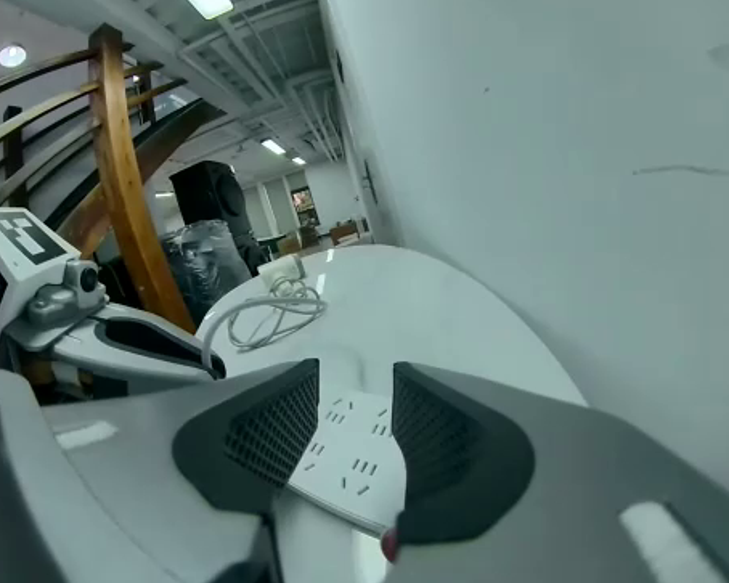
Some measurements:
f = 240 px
<question>How far is point (x=289, y=84) from me, looking through this camera?</question>
<answer>68.9 in</answer>
<question>What depth would a depth sensor at the camera report for point (x=276, y=267)?</question>
<answer>24.1 in</answer>
<question>At what distance from the camera does point (x=286, y=93) appear?</question>
<answer>78.2 in</answer>
<question>In this image, is point (x=423, y=244) over 13 in away from the camera? True or false?</question>
<answer>true</answer>
<question>How far does point (x=432, y=346) sit from point (x=423, y=244)?</question>
<answer>17.3 in</answer>
<question>What's the z-distance of point (x=432, y=346) from the camera?</question>
<answer>11.0 in</answer>
<question>Which of point (x=519, y=230) and point (x=138, y=179) is at the front, depth-wise?</question>
<answer>point (x=519, y=230)</answer>
<question>Please give distance of point (x=276, y=267) from point (x=286, y=93).</question>
<answer>98.6 in</answer>
